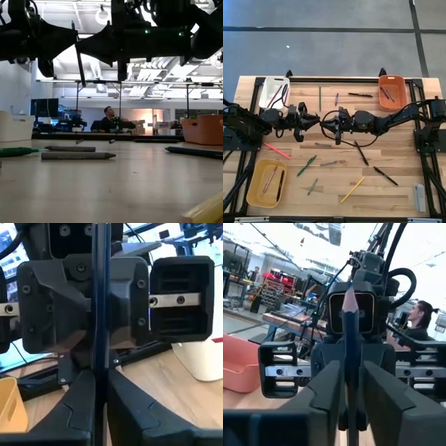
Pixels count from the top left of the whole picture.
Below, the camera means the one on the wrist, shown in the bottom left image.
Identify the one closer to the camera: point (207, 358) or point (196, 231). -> point (207, 358)
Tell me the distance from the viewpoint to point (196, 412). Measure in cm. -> about 34.2 centimeters
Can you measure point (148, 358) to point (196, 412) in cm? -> about 16.9 centimeters
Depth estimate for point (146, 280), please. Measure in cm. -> about 13.5 centimeters
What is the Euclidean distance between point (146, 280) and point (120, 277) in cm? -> about 1.4 centimeters
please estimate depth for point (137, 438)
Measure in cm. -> about 6.2 centimeters
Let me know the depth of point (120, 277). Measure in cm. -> about 13.4 centimeters
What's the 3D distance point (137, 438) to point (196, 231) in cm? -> about 232.1 centimeters
